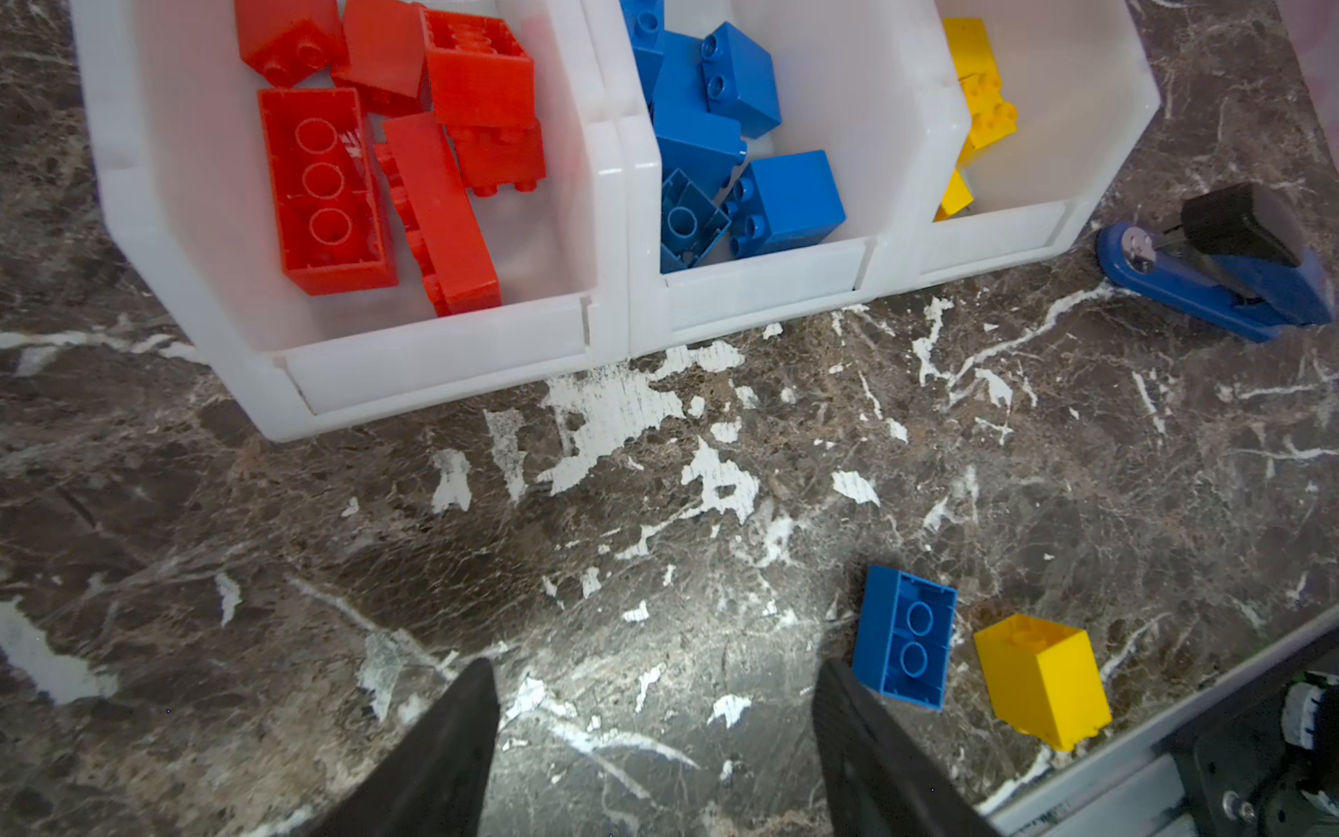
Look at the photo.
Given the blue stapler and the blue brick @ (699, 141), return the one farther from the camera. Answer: The blue stapler.
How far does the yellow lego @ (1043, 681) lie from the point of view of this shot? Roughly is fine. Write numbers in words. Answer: Eight inches.
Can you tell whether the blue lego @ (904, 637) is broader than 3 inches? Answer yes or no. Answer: No.
